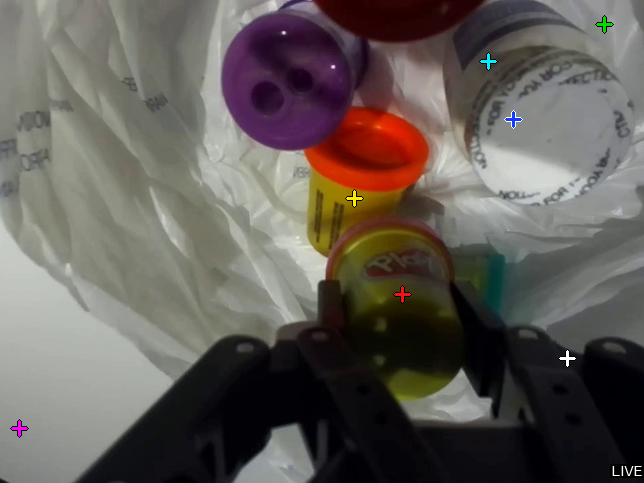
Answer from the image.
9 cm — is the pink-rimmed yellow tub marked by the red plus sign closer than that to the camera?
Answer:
No.
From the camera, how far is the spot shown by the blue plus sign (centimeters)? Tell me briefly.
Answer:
13.1 cm or so.
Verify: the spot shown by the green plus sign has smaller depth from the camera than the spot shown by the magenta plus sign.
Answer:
Yes.
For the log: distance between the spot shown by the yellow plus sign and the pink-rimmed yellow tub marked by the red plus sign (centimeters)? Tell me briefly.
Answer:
Just about 6.1 cm.
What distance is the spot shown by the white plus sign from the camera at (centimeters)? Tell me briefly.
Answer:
Estimated at 12.5 cm.
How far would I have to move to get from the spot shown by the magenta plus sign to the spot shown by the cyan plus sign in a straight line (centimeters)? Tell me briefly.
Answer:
51.1 cm or so.
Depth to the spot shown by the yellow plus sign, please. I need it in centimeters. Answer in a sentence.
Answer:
I'd estimate 19.5 cm.
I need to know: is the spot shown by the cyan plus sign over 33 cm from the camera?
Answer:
No.
